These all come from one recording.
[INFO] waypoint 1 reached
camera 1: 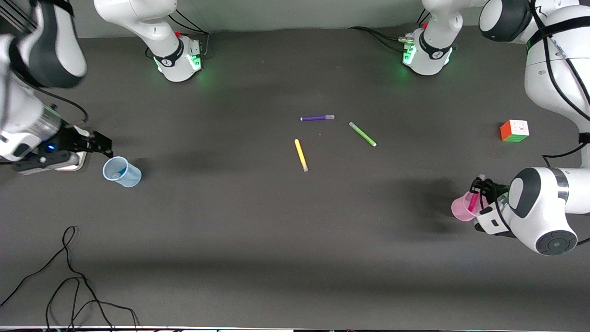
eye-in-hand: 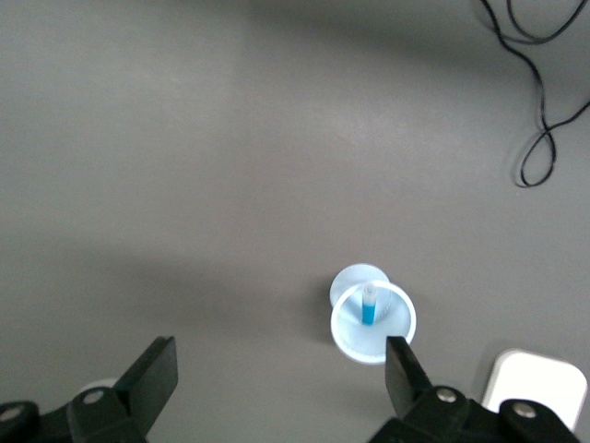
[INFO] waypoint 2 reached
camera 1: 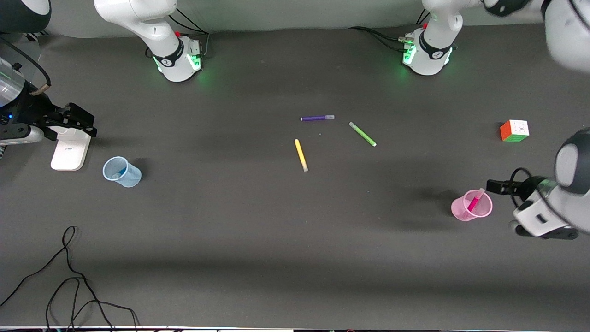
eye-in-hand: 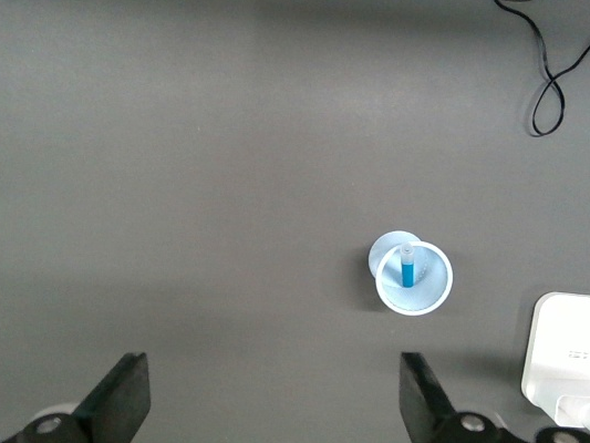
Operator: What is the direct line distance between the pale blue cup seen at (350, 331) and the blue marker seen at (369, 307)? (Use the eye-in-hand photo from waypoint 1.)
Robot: 0.065 metres
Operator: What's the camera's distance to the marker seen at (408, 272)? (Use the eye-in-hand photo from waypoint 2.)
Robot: 0.542 metres
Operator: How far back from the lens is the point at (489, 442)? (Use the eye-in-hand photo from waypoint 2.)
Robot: 0.098 metres
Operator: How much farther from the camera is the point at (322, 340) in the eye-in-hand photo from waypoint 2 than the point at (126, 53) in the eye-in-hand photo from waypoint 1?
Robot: 0.178 metres
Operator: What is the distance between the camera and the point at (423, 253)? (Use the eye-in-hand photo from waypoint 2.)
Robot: 0.566 metres
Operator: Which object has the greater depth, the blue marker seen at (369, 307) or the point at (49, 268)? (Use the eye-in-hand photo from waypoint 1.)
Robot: The point at (49, 268)
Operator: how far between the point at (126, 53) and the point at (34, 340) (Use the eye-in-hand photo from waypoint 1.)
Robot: 0.399 metres
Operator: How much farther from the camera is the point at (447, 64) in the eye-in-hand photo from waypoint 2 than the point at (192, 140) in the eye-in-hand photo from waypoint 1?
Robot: 0.114 metres
